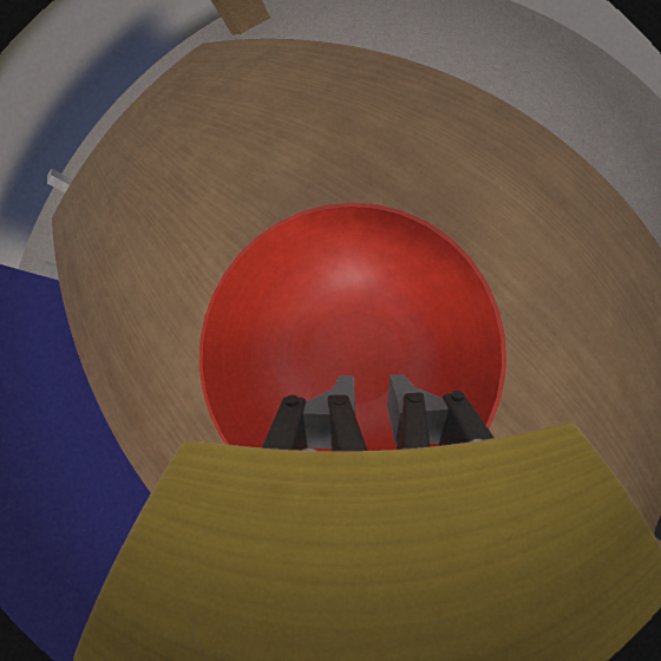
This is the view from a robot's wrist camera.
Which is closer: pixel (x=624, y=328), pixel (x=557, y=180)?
Pixel (x=624, y=328).
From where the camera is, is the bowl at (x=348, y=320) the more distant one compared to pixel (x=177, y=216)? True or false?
False.
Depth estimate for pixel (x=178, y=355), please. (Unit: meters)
0.248 meters.
